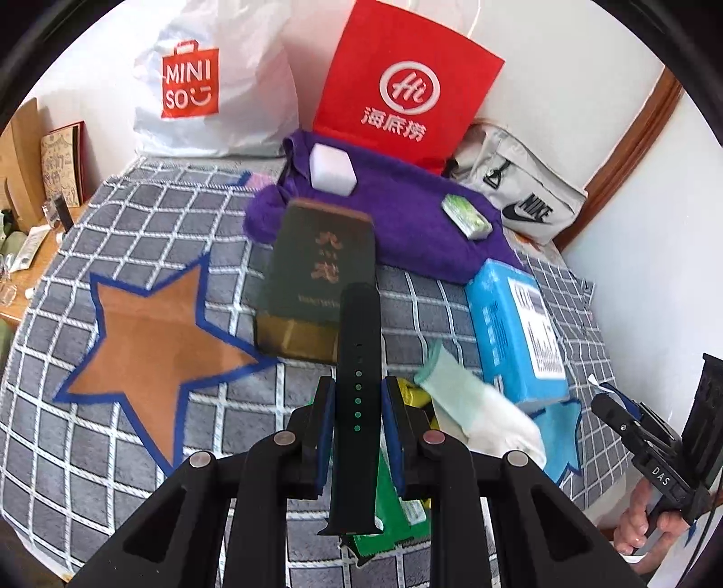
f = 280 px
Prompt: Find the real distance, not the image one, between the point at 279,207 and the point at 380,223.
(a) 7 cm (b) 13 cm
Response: b

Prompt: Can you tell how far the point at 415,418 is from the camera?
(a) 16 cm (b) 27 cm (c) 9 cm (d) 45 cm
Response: c

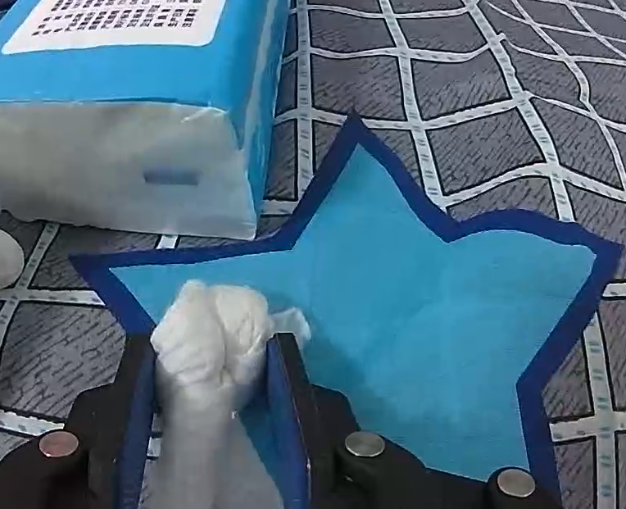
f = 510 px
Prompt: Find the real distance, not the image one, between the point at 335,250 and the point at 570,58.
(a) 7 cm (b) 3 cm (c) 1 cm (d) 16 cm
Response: d

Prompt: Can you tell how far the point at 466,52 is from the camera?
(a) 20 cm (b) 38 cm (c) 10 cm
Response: a

